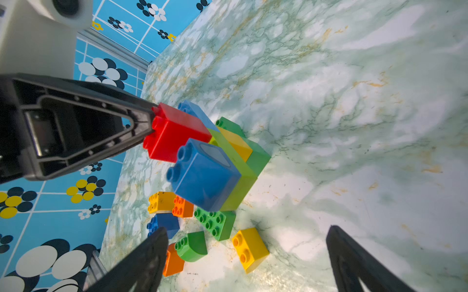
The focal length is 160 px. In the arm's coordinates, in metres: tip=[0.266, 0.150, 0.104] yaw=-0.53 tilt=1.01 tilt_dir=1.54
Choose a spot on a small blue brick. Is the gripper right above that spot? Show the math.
Small blue brick: at (203, 177)
Going straight down, the gripper lands at: (302, 225)
Error right in the image: about -0.017 m
Error up in the image: about 0.031 m
Image right, in the arm's axes = (cos(yaw), sin(yaw)) = (cos(-0.53), sin(-0.53)) = (0.863, -0.506)
Image up, in the arm's axes = (-sin(yaw), cos(yaw)) = (0.506, 0.863)
Move = error right * image right + error up * image up = -0.017 * (0.863, -0.506) + 0.031 * (0.506, 0.863) = (0.001, 0.035) m
New position = tip + move = (0.266, 0.150) + (0.001, 0.035) = (0.267, 0.185) m
Distance to move = sqrt(0.001^2 + 0.035^2) = 0.035 m
Lined up (within 0.02 m)? 0.035 >= 0.02, so no
